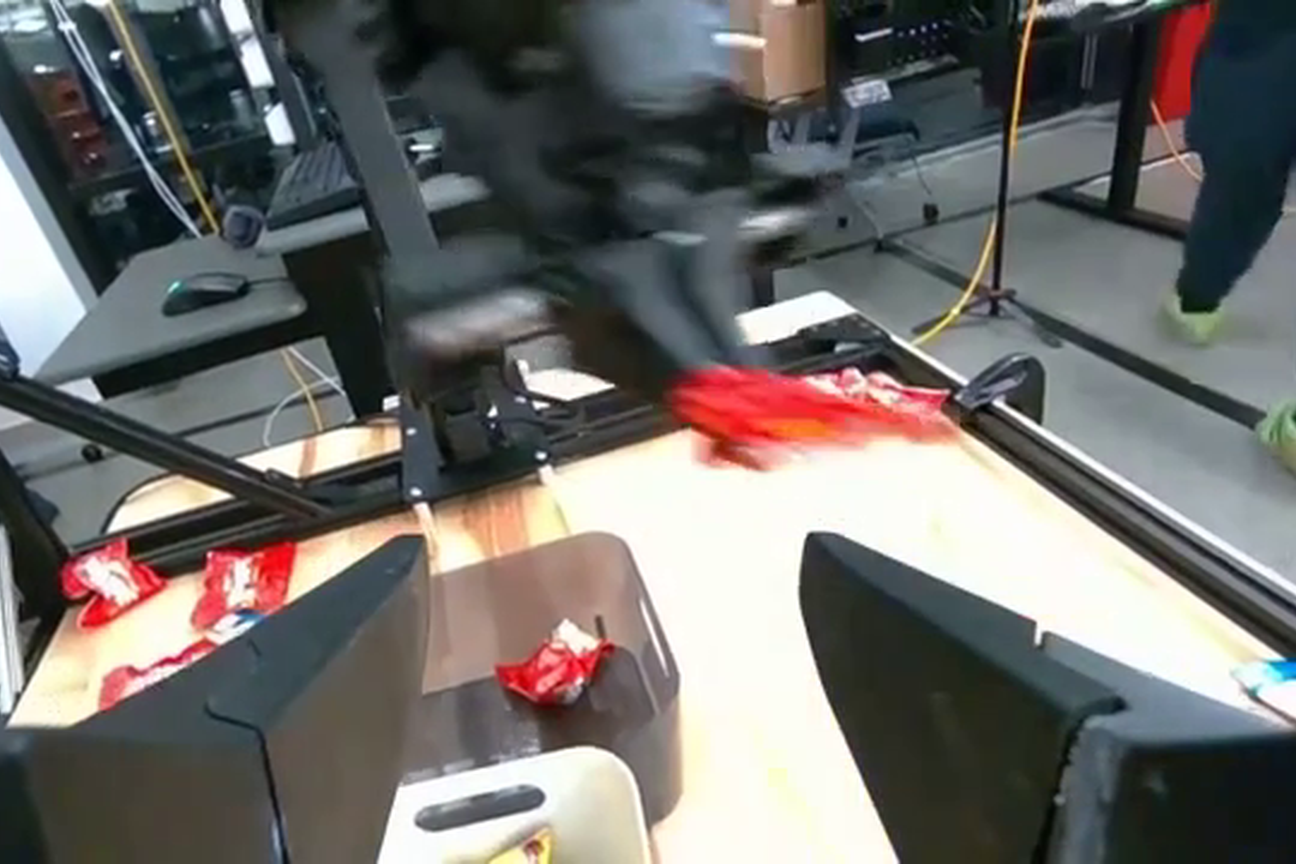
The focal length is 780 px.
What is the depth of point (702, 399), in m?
0.26
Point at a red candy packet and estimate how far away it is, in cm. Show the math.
Location: (246, 577)
Opposite edges: (202, 591), (290, 582)
Span in pixels = sqrt((290 - 202)**2 + (591 - 582)**2) = 88 px
True span ~ 7.0 cm
Distance = focal length * true span / span in pixels = 780 * 7.0 / 88 = 62.0 cm
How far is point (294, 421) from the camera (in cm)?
279.1
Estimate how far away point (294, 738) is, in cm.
6.3
